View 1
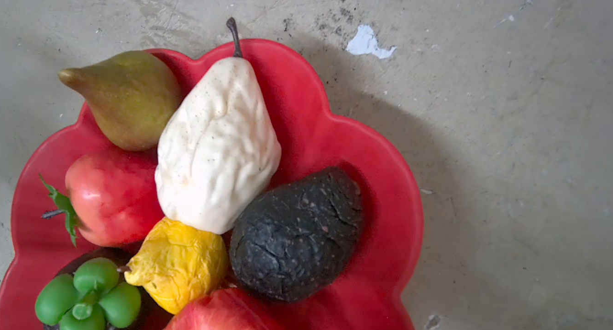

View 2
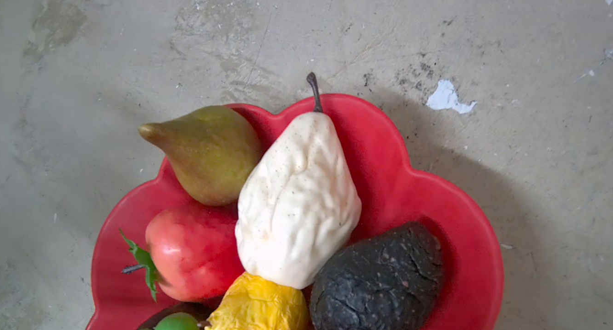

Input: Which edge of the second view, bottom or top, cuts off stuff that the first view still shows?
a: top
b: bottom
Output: b: bottom
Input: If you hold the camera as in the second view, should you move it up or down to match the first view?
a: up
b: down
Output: b: down
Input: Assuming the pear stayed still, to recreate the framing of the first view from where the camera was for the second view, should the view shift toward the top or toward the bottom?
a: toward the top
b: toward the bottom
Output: b: toward the bottom
